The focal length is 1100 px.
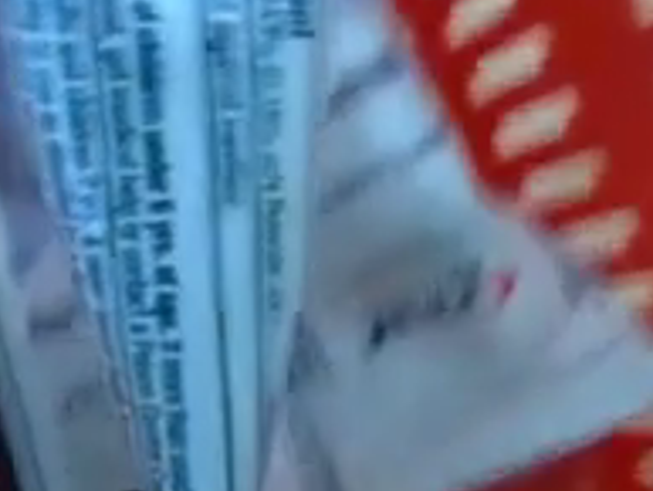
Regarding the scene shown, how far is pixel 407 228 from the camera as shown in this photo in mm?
124

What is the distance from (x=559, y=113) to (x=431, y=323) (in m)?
0.027

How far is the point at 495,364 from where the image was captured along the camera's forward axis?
0.417ft

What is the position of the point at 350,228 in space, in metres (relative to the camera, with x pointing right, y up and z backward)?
(0.002, 0.002, -0.122)

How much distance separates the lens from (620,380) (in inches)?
5.13

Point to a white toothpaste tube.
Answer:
[157, 82]

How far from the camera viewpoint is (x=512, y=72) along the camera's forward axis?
5.14 inches

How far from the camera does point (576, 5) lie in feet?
0.407

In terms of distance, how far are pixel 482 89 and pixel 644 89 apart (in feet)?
0.058

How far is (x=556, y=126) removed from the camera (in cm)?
13.2

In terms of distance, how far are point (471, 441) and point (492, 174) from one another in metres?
0.031

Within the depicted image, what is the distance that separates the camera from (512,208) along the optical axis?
5.24 inches

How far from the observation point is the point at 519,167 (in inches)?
5.23

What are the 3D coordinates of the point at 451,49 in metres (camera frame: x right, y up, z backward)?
(0.013, 0.022, -0.133)
